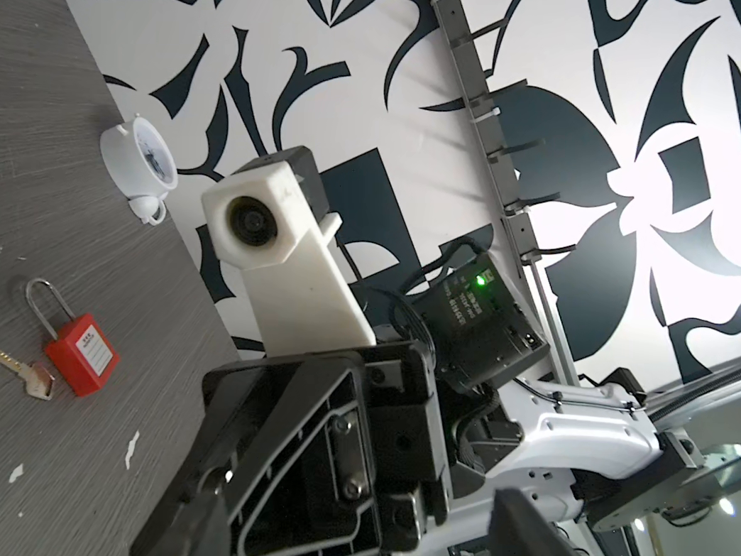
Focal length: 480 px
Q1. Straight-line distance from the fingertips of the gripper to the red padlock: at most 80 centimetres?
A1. yes

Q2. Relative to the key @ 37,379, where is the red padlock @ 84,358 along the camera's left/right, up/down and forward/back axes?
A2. right by 1.9 centimetres, up by 0.8 centimetres and forward by 2.5 centimetres

